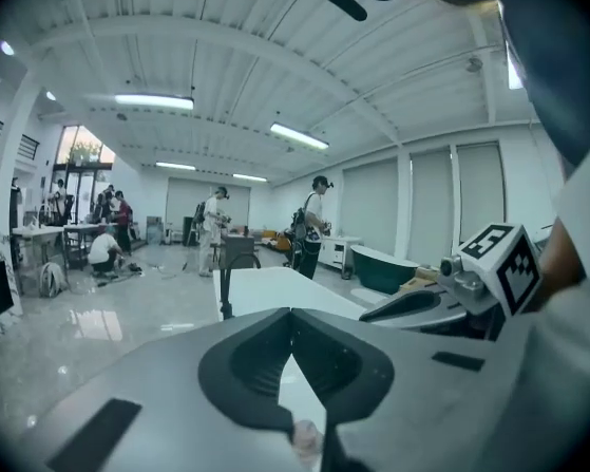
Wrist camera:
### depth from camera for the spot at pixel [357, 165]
About 3728 millimetres

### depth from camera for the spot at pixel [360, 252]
About 2830 millimetres

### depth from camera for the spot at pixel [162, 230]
About 4830 millimetres

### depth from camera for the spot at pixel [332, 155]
About 4075 millimetres

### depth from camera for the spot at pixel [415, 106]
About 1746 millimetres

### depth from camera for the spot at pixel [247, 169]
About 4849 millimetres

